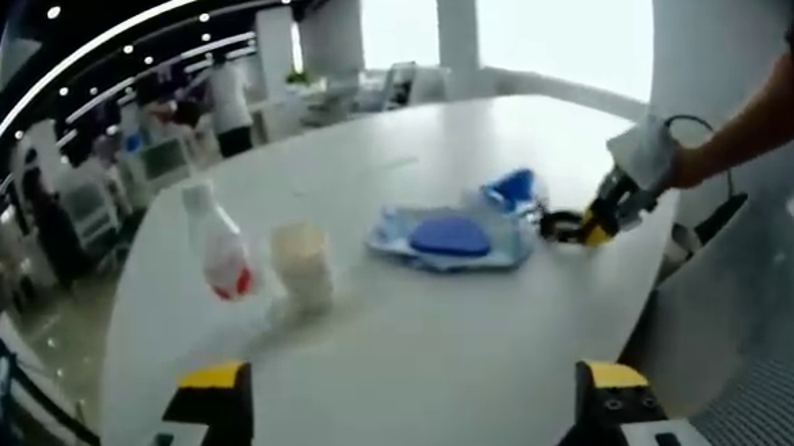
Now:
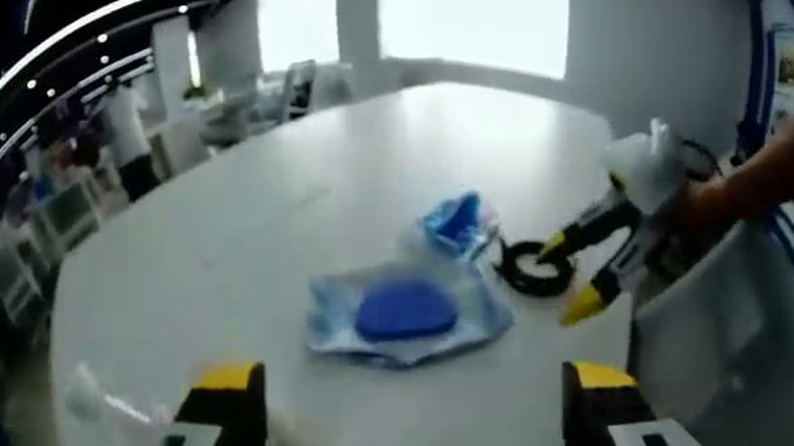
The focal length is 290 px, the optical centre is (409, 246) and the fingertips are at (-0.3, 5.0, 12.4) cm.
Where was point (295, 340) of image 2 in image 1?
[362, 244]
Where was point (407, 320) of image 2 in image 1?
[450, 242]
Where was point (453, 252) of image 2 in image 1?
[500, 206]
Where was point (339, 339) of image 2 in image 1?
[395, 244]
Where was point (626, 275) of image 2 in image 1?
[625, 222]
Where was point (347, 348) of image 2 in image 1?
[400, 251]
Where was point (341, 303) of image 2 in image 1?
[403, 223]
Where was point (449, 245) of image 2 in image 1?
[497, 199]
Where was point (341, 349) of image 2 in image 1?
[396, 251]
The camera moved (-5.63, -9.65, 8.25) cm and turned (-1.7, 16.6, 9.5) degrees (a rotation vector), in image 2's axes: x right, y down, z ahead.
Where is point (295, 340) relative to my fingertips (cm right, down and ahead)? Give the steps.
Same point in image 1: (362, 244)
Lens distortion: too large to triangulate
Estimated depth ~ 28.9 cm
Right of the camera ~ -12.5 cm
Down from the camera ~ 10.4 cm
Offset = (right, down, depth) - fingertips = (-12.5, 10.4, 28.9) - (-0.3, 5.0, 12.4) = (-12.2, 5.4, 16.5) cm
Between the fingers? no
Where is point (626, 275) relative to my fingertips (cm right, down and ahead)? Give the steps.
Same point in image 1: (625, 222)
Lens distortion: noticeable, but triangulation still works here
Corrected for the turn = (625, 222) rotated by (1.7, -16.6, -9.5) degrees = (510, 193)
Shift in x = 510 - 626 = -116 px
Pixels from centre = 510 - 409 = 101 px
Depth = (focal length * move right - pixels from centre * move ahead) / shift = (290 * (-5.63) - 101 * 8.25) / (-116) = (-1632.7 - 833.25) / (-116) = -2465.95 / (-116) = 21.3 cm
Right of the camera ~ 20.2 cm
Down from the camera ~ 2.7 cm
Offset = (right, down, depth) - fingertips = (20.2, 2.7, 21.3) - (-0.3, 5.0, 12.4) = (20.5, -2.3, 8.9) cm
Between the fingers? no
